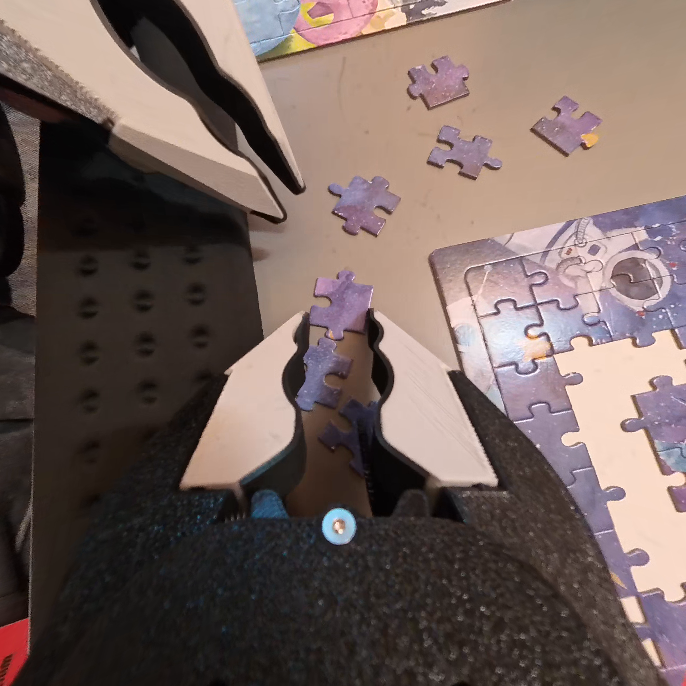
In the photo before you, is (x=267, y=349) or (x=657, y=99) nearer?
(x=267, y=349)

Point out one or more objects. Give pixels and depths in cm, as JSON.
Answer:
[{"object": "table", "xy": [352, 122], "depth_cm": 17.8}]

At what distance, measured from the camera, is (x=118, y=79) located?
85 millimetres

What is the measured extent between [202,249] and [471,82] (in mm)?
193

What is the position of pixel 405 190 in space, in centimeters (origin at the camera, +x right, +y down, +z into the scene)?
(3.7, -8.9, 16.8)

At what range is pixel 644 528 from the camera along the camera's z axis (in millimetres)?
132

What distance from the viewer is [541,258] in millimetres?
157

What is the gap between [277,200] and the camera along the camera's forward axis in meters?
0.131

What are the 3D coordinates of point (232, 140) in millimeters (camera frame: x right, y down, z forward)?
(-64, -117, 166)

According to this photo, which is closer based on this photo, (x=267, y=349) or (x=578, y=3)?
(x=267, y=349)

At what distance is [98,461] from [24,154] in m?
0.215

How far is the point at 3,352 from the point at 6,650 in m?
0.178

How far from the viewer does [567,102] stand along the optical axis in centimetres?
17.2

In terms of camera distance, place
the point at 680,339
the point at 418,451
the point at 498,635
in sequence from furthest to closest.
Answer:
the point at 680,339
the point at 418,451
the point at 498,635

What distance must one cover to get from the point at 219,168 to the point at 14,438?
0.208m

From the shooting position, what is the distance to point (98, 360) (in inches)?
5.09

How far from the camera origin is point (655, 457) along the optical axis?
0.137 m

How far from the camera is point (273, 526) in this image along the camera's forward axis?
5.2 cm
